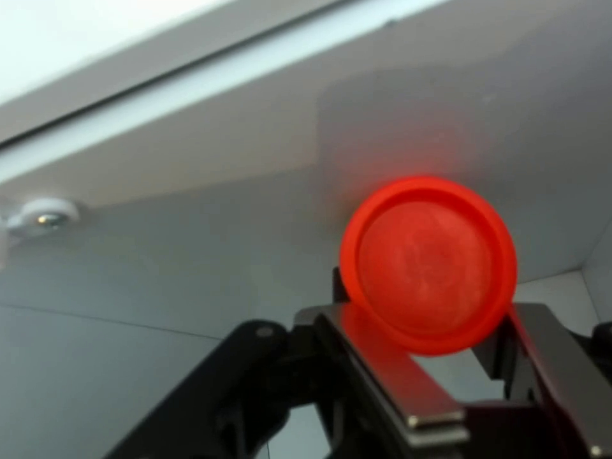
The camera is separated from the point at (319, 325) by 11.9 cm.
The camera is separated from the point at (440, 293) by 12.7 cm.
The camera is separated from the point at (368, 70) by 9.4 cm.
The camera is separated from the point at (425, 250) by 13.1 cm.
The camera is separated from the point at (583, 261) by 27.5 cm.
